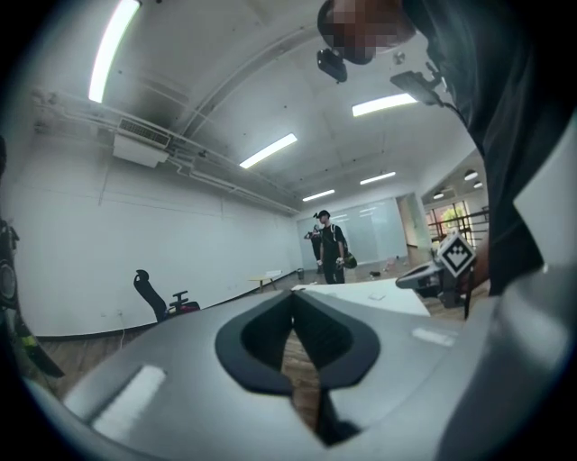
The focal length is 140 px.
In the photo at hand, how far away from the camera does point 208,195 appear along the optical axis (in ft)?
9.004

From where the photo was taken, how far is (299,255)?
574.9cm

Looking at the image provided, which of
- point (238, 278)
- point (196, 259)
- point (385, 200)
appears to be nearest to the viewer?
point (196, 259)

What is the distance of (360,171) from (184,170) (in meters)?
5.243

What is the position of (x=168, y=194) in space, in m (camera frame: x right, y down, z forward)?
(-2.223, -0.609, 1.962)

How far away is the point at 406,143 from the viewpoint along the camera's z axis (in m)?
3.018

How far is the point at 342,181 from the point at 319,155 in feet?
6.476

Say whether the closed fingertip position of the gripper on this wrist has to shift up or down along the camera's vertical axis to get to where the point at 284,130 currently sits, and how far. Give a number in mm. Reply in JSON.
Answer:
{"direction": "up", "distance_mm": 2093}

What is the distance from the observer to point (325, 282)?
11.157ft

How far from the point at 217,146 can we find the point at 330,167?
3378 millimetres

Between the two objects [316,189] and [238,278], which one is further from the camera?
[316,189]

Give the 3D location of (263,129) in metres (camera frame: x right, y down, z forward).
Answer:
(-0.533, -1.970, 2.337)

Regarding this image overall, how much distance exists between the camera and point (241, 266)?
3.205 m

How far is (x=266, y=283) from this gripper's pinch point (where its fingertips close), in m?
4.240

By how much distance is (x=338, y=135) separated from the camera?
2.845 metres

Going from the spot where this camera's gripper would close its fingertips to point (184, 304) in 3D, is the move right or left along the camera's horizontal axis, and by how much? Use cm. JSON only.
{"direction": "left", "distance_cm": 144.3}

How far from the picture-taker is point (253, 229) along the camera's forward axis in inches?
149.79

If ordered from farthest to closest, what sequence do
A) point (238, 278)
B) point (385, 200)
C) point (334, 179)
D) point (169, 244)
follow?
1. point (334, 179)
2. point (385, 200)
3. point (238, 278)
4. point (169, 244)

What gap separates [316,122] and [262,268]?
3.915 metres

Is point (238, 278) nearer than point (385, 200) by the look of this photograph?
Yes

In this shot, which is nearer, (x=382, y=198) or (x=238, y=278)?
(x=238, y=278)

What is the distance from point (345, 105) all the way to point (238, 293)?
4.655 metres

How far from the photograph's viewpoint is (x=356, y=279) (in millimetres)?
3038

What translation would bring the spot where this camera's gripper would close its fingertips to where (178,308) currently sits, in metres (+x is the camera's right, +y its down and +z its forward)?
(-1.243, 0.836, 1.027)

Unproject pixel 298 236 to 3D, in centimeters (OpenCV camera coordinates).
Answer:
(35.6, 34.6, 586.0)

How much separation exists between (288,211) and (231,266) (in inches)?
125.47

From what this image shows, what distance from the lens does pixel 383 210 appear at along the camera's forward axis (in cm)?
433.6
